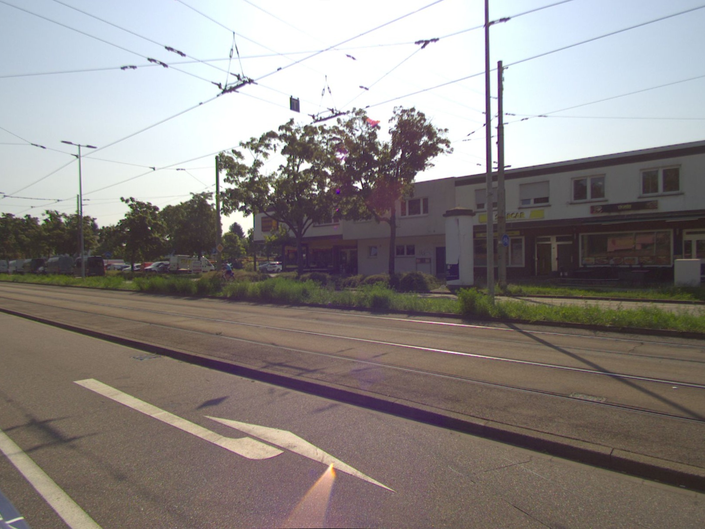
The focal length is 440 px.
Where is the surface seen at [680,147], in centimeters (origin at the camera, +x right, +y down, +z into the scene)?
(1628, -569, 2287)

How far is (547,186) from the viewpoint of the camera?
26.9m

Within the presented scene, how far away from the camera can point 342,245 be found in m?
39.5

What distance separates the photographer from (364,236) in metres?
35.3

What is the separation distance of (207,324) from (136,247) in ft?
135

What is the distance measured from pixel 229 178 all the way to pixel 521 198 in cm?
1934

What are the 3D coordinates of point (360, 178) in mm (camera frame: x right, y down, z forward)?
(410, -4814, 25443)

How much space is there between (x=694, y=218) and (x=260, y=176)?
23228 millimetres

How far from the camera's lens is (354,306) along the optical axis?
13860 millimetres

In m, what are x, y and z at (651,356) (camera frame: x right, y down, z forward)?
(4.68, 1.40, 7.18)

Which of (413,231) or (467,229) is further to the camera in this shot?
(413,231)

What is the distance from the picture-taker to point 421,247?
34224mm

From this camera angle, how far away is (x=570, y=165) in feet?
85.1

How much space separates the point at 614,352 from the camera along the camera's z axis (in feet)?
24.5

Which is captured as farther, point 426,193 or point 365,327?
point 426,193

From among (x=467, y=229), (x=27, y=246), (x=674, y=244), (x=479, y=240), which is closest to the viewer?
(x=467, y=229)

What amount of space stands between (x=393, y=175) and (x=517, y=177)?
25.5 feet

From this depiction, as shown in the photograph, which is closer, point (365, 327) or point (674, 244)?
point (365, 327)

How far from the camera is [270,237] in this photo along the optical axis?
4261 cm

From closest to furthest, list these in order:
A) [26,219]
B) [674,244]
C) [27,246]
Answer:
1. [674,244]
2. [27,246]
3. [26,219]

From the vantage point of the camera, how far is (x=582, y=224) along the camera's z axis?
26.7 metres

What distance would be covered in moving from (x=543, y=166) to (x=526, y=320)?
19.2 meters

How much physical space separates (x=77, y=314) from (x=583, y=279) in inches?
898
